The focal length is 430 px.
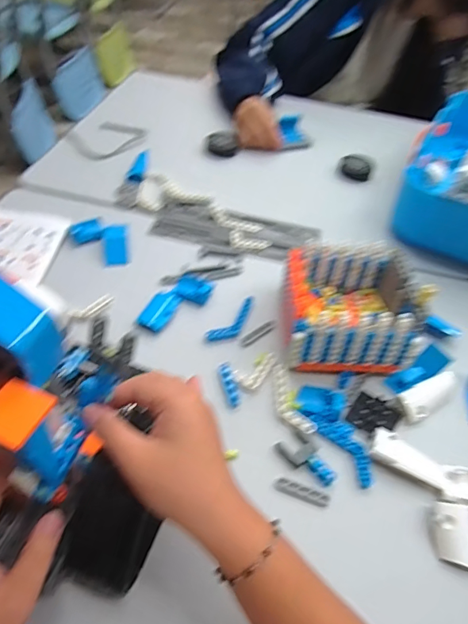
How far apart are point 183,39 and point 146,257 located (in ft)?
7.980

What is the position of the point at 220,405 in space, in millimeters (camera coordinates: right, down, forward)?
(-14, 96, 447)

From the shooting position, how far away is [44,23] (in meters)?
1.546

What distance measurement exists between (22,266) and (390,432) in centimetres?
45.5

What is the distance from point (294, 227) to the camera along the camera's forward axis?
641 mm

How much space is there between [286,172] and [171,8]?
89.48 inches

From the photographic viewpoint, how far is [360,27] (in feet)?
2.849

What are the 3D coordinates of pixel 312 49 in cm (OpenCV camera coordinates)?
(16.0, -53.6, 88.8)

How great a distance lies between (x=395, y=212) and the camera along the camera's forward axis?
640 mm

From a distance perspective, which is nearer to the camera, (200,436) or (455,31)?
(200,436)

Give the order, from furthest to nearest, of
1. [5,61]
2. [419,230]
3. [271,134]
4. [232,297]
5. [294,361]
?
[5,61] > [271,134] > [419,230] > [232,297] > [294,361]

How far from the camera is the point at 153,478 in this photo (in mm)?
256

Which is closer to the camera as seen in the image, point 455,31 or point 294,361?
point 294,361

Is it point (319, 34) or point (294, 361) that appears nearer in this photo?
point (294, 361)

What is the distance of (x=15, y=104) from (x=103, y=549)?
1.570m

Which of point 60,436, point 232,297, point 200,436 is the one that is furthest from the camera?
point 232,297

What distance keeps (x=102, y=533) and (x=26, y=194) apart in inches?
18.03

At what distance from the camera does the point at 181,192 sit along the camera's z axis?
0.657 meters

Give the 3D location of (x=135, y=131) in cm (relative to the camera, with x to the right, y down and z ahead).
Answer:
(-17.2, -31.7, 76.3)

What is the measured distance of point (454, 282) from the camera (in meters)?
0.592

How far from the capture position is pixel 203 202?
2.146 ft

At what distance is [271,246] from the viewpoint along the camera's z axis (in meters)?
0.599

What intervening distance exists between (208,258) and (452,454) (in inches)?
13.97
